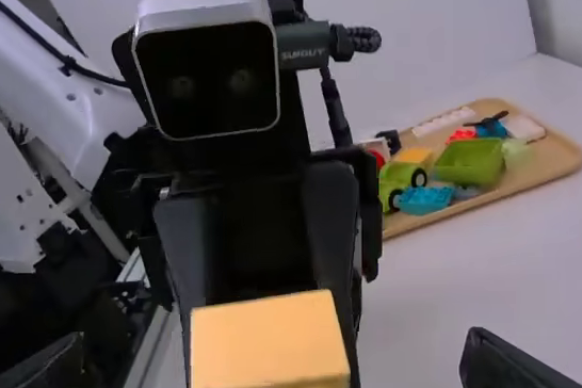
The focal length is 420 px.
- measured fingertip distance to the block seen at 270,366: 0.9 cm
